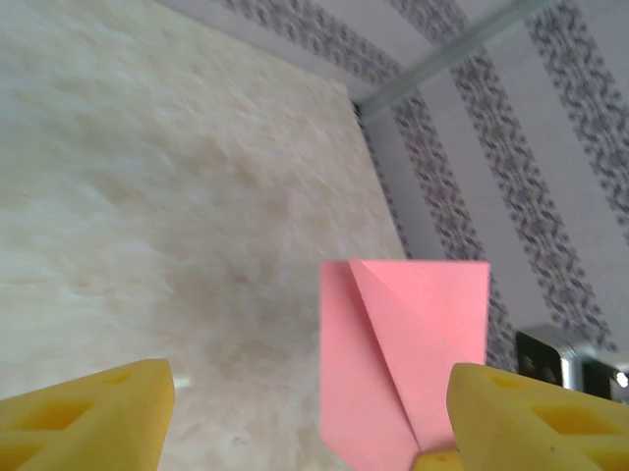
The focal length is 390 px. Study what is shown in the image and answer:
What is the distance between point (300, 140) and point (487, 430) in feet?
1.748

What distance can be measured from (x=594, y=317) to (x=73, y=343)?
0.689 metres

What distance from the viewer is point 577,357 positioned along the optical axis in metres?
0.197

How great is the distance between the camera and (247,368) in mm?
369

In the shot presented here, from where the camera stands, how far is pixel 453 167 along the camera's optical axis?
28.38 inches

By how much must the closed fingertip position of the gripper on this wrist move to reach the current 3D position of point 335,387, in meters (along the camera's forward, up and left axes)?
(0.121, -0.048, -0.014)

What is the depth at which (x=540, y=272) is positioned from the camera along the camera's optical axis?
63.6 cm

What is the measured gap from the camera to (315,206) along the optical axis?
1.785ft

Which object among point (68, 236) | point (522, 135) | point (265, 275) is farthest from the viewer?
point (522, 135)

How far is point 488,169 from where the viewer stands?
0.682 meters

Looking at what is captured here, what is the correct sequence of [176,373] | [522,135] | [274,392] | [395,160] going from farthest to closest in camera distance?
[395,160] > [522,135] > [274,392] > [176,373]

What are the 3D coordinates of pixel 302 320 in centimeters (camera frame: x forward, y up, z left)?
(44.6, -9.4, 0.7)

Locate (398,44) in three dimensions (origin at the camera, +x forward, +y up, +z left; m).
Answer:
(0.682, 0.345, -0.160)

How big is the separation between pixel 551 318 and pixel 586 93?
0.358 meters

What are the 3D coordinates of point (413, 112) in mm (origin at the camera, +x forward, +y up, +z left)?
(767, 252, -209)

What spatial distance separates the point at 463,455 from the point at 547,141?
676mm

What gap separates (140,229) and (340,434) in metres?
0.236

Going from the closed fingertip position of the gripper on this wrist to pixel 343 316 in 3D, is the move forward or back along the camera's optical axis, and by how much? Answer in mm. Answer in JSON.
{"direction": "forward", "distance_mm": 114}

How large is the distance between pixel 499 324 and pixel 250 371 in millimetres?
500

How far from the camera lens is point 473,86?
2.279 ft

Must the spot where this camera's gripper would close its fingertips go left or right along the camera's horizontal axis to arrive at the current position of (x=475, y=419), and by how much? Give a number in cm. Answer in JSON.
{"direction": "right", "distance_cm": 3.4}

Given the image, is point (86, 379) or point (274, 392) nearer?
point (86, 379)

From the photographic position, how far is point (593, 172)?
1.925 feet

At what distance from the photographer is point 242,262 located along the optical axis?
410mm

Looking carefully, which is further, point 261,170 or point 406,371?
point 261,170

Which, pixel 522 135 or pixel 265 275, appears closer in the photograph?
pixel 265 275

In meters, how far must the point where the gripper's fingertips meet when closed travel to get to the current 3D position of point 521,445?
0.046
